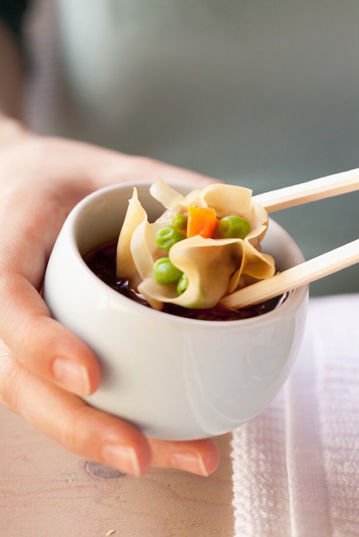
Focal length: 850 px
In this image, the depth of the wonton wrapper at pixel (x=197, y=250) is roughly 24 centimetres.
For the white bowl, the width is 7 centimetres.
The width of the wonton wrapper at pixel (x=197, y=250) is 4 centimetres.
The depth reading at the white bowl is 23 centimetres.
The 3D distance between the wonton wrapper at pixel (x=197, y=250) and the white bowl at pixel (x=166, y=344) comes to 3 centimetres.
